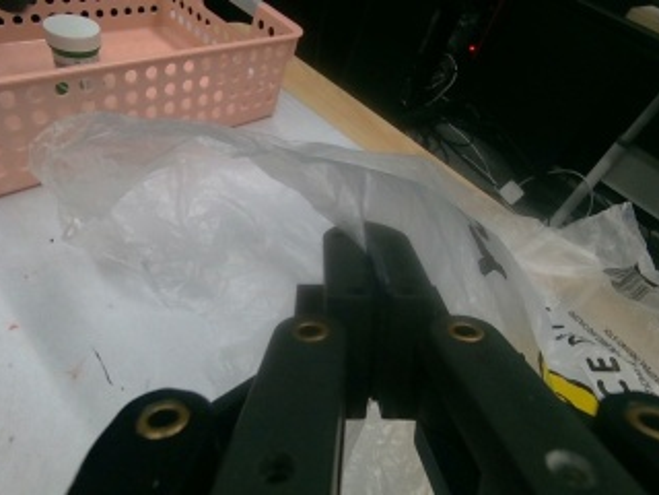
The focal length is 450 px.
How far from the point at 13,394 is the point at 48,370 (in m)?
0.017

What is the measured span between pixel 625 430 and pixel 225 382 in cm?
21.3

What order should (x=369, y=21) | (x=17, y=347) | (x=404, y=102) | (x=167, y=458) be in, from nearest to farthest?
(x=167, y=458) < (x=17, y=347) < (x=369, y=21) < (x=404, y=102)

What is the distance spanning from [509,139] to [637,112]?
1.755 feet

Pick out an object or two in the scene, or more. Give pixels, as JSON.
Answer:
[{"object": "flimsy bag", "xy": [229, 194]}]

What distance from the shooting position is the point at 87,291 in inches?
10.15

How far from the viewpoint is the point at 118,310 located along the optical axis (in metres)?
0.254

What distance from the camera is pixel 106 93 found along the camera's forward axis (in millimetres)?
287

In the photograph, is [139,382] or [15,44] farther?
[15,44]

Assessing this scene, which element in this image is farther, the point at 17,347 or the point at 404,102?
the point at 404,102

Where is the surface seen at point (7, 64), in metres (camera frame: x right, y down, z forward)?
(-0.280, -0.158, 0.382)

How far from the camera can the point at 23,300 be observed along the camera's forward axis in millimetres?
244

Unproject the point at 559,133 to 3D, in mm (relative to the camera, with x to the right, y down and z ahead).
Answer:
(817, -407, 1594)

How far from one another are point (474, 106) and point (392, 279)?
210.6 cm

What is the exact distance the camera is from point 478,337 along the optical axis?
0.071 meters

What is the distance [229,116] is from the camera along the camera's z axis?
0.390 metres

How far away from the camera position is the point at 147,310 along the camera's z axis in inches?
10.20

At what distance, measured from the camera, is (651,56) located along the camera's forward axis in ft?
2.722
